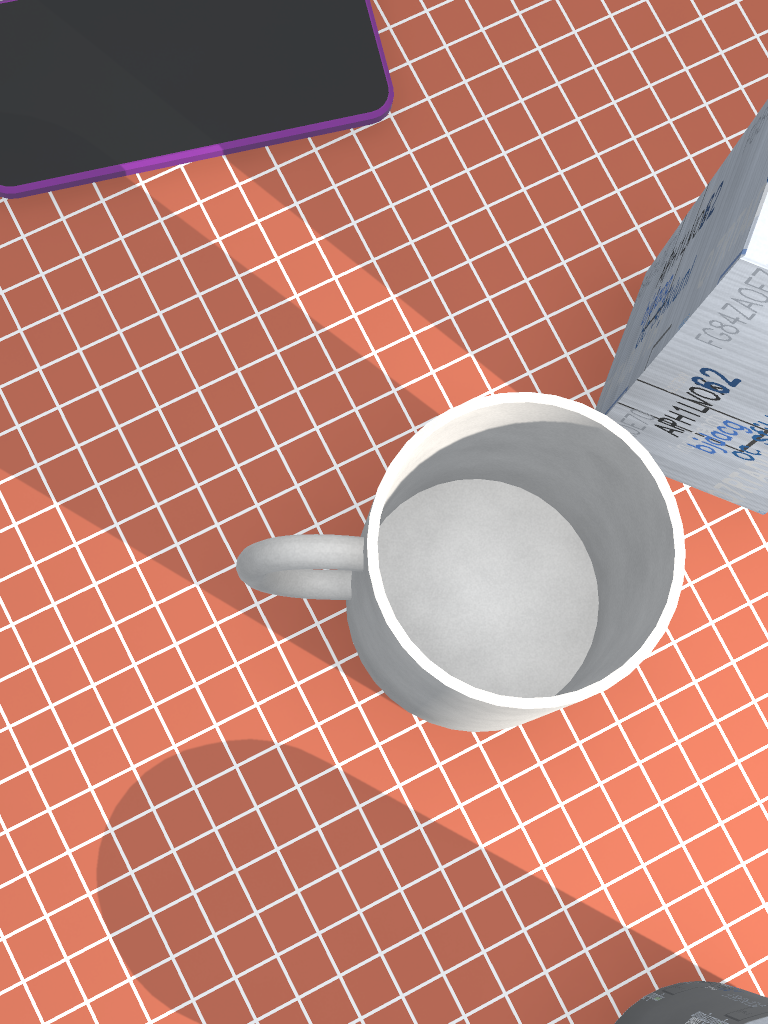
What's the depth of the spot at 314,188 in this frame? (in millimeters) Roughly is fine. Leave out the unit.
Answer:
608
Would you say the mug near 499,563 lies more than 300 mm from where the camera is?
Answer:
Yes.
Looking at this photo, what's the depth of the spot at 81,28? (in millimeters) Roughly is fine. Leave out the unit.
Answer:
604
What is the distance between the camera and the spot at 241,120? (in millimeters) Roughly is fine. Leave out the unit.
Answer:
602
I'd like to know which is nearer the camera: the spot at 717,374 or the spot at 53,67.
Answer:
spot at 717,374
